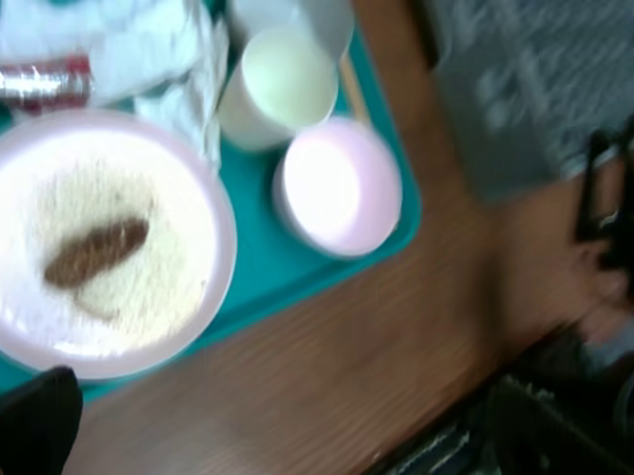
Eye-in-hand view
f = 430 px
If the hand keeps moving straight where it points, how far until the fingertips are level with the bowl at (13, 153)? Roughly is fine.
Approx. 8 inches.
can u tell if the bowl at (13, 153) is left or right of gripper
Left.
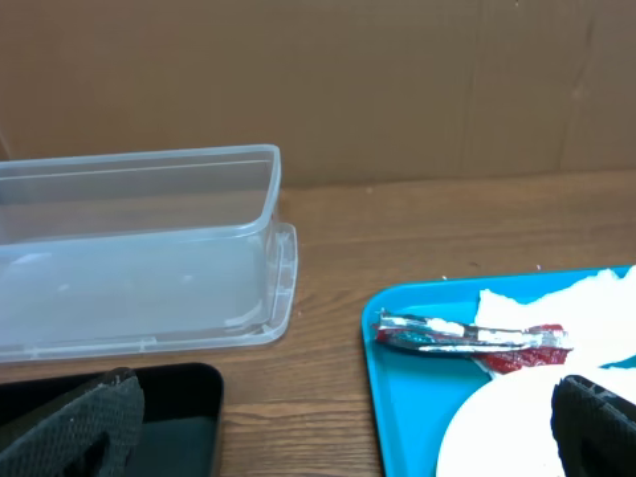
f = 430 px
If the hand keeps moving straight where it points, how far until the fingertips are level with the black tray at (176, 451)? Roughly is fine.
Approx. 4 inches.
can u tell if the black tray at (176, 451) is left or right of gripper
Left.
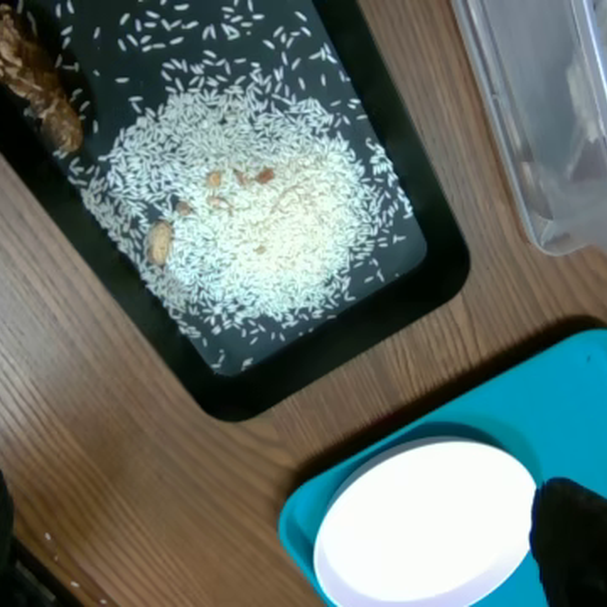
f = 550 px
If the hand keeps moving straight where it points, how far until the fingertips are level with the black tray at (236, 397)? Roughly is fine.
Approx. 9 inches.
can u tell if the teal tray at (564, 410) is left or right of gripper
Right.
